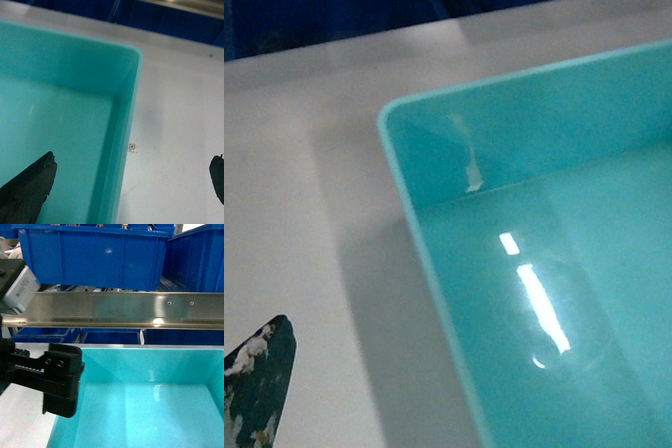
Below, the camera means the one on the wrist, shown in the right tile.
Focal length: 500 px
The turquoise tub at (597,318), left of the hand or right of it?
right

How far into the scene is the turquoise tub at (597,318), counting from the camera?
29.2 cm

